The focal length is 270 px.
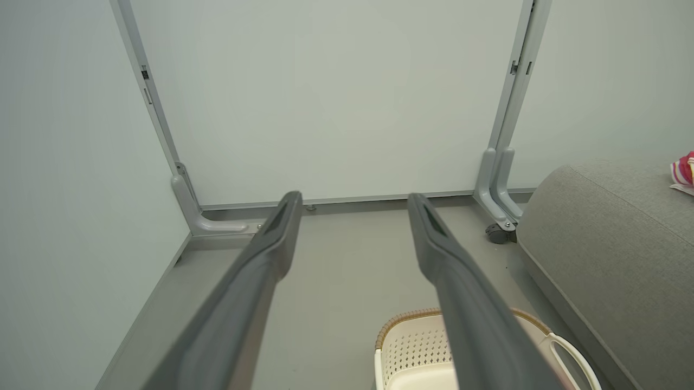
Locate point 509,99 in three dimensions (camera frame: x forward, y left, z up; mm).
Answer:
(781, -484, 257)

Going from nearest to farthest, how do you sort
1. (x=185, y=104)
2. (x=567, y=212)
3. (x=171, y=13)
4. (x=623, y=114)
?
(x=567, y=212) → (x=171, y=13) → (x=185, y=104) → (x=623, y=114)

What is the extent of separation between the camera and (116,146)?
1.586ft

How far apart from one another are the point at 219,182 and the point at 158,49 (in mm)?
379

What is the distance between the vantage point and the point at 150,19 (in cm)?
58.7

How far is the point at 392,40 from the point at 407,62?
6.7cm

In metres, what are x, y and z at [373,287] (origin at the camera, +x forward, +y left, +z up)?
(0.678, -0.068, -0.261)

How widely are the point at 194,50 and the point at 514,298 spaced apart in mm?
988

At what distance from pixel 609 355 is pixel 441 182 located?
0.581 m

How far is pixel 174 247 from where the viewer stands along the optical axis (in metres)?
0.659

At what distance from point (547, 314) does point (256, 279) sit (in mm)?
770

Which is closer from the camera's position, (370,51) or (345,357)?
(345,357)

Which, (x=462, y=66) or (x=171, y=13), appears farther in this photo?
(x=462, y=66)

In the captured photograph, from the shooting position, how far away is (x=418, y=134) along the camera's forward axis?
0.801 metres

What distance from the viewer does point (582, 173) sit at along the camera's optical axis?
0.519m

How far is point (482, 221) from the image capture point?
34.84 inches

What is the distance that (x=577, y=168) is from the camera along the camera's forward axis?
1.754ft

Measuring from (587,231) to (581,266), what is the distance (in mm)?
68

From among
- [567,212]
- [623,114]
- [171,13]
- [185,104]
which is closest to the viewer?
[567,212]

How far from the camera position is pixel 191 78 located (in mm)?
661

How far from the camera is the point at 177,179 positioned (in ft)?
2.168

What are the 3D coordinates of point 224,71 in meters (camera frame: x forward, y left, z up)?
(0.661, 0.310, 0.290)
